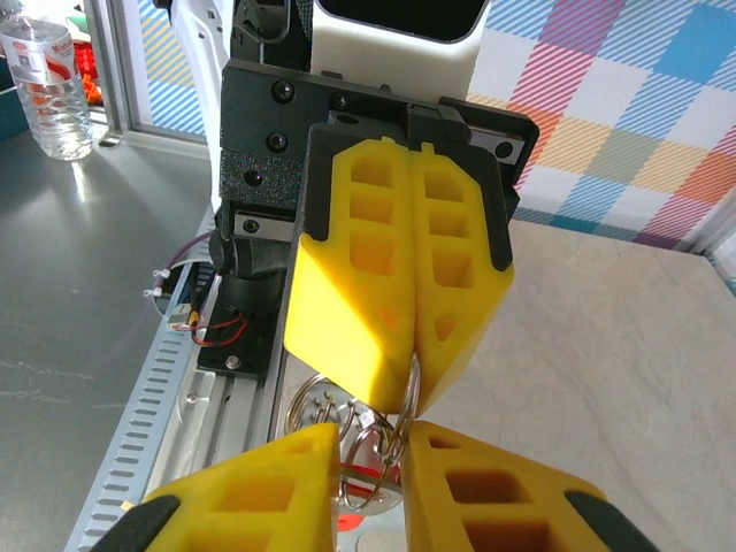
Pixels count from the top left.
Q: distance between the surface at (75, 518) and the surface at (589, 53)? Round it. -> Approx. 77 centimetres.
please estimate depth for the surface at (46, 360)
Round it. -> Approx. 42 centimetres.
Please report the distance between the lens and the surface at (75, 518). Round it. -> Approx. 34 centimetres.
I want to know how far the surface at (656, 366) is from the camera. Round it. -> Approx. 59 centimetres.
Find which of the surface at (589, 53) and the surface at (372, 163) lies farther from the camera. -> The surface at (589, 53).
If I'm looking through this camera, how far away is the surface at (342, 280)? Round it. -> Approx. 9 centimetres.
